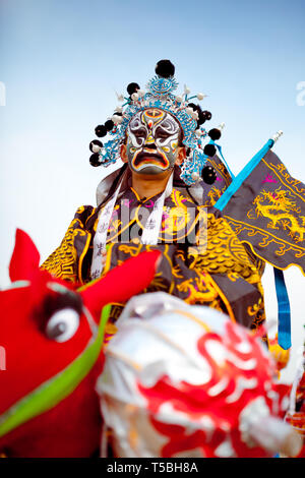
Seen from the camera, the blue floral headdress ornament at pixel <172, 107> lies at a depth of 6 feet.
